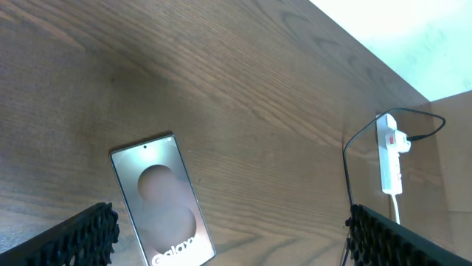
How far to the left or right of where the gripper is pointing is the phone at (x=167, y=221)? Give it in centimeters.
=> 8.1 cm to the left or so.
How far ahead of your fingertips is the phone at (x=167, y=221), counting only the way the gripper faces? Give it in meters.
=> 0.134 m along the approach axis.
